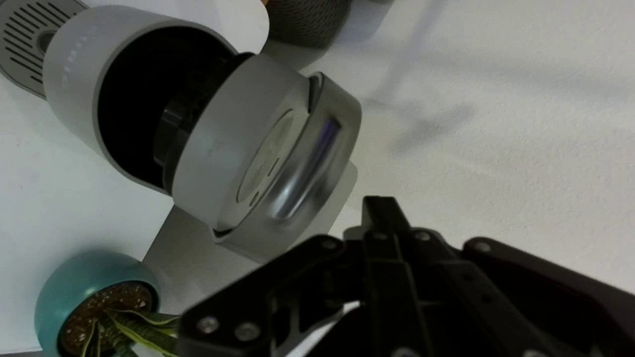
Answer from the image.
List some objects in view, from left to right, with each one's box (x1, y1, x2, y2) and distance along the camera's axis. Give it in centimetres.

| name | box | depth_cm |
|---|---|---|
| gray coffee machine | [0, 1, 361, 262] | 17.3 |
| teal plant pot | [34, 250, 160, 357] | 47.7 |
| green snake plant | [80, 310, 180, 357] | 44.8 |

